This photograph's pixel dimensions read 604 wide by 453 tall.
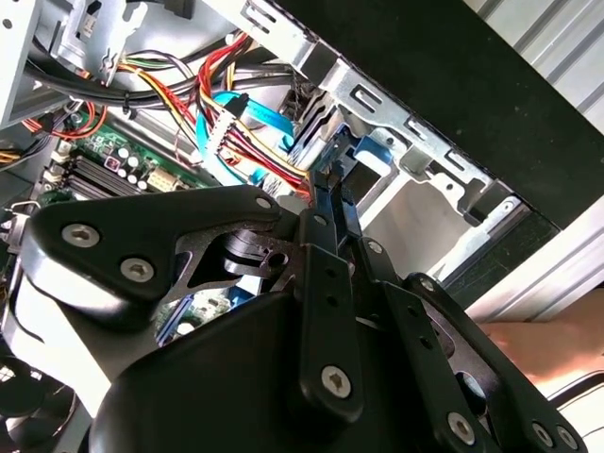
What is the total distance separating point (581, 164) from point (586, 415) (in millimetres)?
616

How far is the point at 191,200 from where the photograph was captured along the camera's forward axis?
0.10m

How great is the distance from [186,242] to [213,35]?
0.783 ft

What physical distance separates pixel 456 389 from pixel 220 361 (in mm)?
48

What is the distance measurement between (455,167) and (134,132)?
0.26 metres

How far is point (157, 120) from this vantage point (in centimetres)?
30.4

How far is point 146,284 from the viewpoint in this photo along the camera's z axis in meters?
0.07

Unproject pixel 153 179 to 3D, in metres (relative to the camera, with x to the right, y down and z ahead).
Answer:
(-0.121, -0.037, 0.306)

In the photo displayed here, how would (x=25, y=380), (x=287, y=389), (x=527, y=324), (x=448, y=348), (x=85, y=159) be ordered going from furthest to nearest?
(x=527, y=324)
(x=25, y=380)
(x=85, y=159)
(x=448, y=348)
(x=287, y=389)

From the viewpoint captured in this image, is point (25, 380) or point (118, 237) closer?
point (118, 237)

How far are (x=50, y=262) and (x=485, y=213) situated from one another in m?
0.16

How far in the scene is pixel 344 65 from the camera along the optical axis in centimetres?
13.1

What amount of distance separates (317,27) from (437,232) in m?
0.14

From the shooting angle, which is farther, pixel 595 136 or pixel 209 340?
pixel 595 136

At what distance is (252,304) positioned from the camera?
83 millimetres

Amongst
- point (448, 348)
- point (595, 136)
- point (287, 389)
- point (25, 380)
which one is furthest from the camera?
point (25, 380)

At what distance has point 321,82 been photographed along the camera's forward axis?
0.444 ft

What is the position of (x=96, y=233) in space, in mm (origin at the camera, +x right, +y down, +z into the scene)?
(-40, 2, 73)

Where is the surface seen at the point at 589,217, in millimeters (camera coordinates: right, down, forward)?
(277, -7, 355)

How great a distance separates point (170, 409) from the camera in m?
0.06

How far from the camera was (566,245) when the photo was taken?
0.37 metres

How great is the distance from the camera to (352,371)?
0.07 meters
